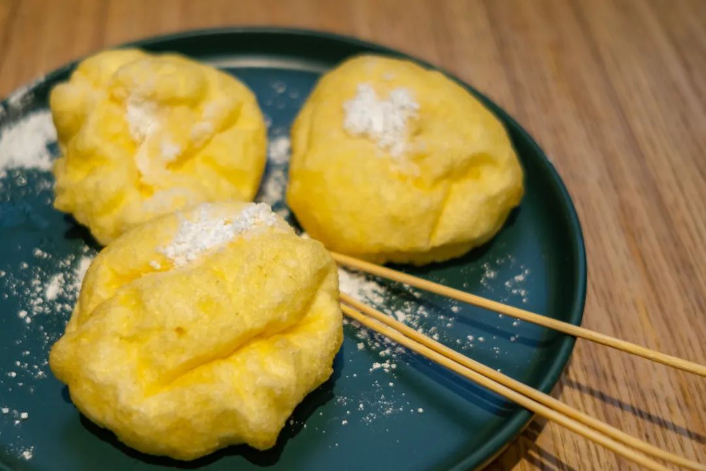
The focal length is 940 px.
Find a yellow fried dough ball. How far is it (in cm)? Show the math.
Location: (202, 331)
Edge pixels: (70, 392), (335, 267)
Size in the image = sqrt((335 - 70)**2 + (392 - 267)**2) = 293 px
True size ~ 8.0 cm
Depth = focal length * true size / size in the image = 940 * 8.0 / 293 = 25.7 cm
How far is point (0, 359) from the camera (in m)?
0.28
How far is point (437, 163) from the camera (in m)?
0.30
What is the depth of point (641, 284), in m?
0.33
